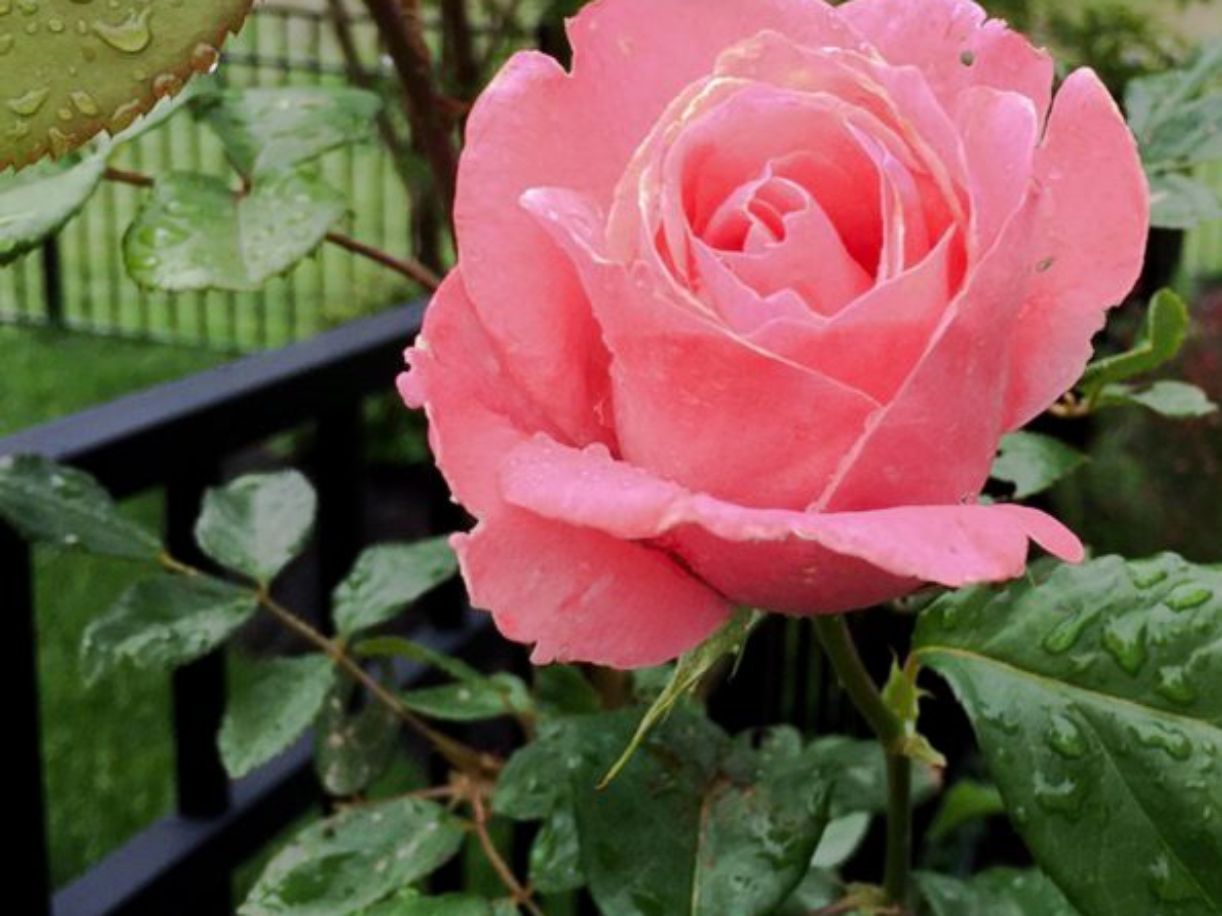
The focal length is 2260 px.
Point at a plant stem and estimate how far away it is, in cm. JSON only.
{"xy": [383, 7], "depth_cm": 33.9}
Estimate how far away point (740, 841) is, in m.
0.334
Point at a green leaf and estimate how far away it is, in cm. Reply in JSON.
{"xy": [1198, 760], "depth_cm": 28.4}
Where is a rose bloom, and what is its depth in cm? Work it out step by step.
Position in the image: (760, 309)
Opposite edges: (463, 555), (1050, 68)
Span in the image = sqrt((1050 - 463)^2 + (555 - 68)^2) = 763 px
True span ≈ 8.5 cm
Distance from the camera = focal length * true span / span in the image = 2260 * 8.5 / 763 = 25.2 cm
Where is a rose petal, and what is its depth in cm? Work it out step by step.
Position in the image: (781, 537)
Opposite edges: (504, 489), (1075, 557)
Span in the image = sqrt((1075 - 504)^2 + (557 - 489)^2) = 575 px
True span ≈ 6.0 cm
Distance from the camera = focal length * true span / span in the image = 2260 * 6.0 / 575 = 23.6 cm
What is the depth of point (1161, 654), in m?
0.292
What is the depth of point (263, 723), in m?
0.406
